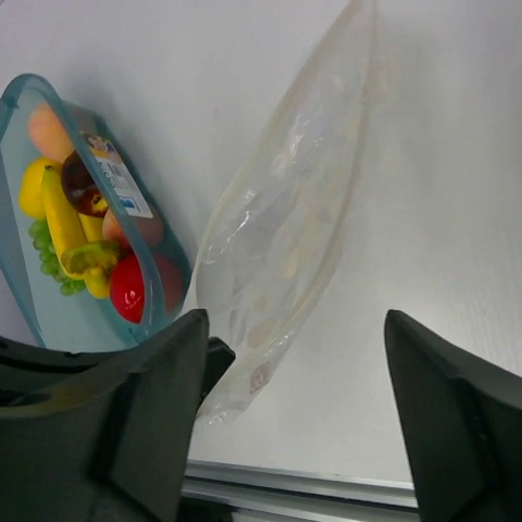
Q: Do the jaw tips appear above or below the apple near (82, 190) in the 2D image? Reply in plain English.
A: The jaw tips appear below the apple near (82, 190) in the 2D image.
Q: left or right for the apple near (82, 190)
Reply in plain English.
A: The answer is left.
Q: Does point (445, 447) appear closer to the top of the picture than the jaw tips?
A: No.
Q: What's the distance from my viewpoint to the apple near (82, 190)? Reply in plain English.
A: It's 0.481 m away.
